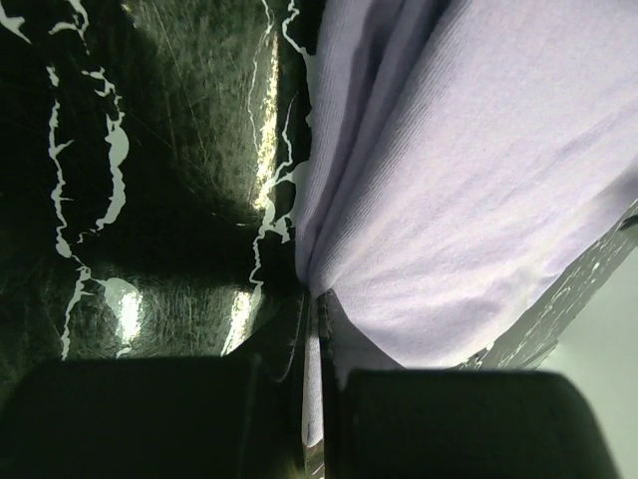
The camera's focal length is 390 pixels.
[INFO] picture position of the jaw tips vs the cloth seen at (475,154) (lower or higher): lower
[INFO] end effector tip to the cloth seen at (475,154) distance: 7.6 centimeters
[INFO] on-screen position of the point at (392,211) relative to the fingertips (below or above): above
